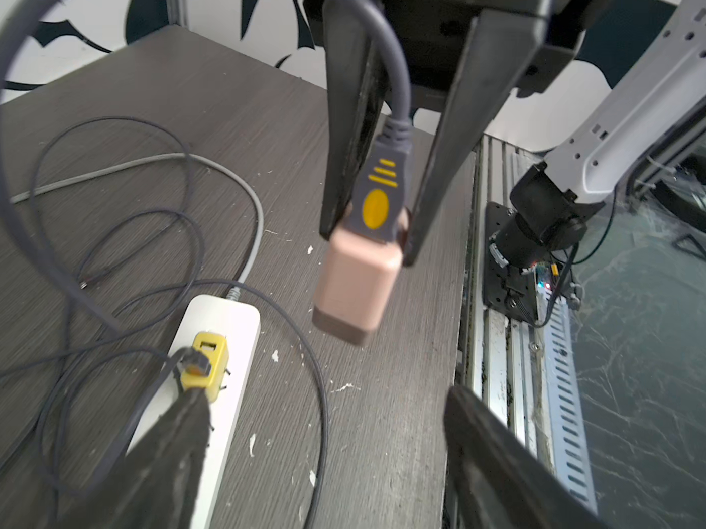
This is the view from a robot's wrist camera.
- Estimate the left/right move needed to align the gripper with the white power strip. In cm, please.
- 10.7 cm to the left
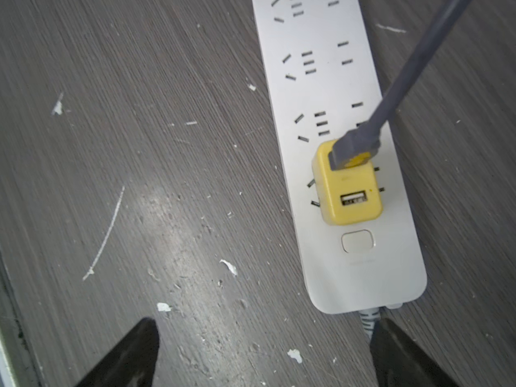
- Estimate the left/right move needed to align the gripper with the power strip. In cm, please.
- 5.5 cm to the right
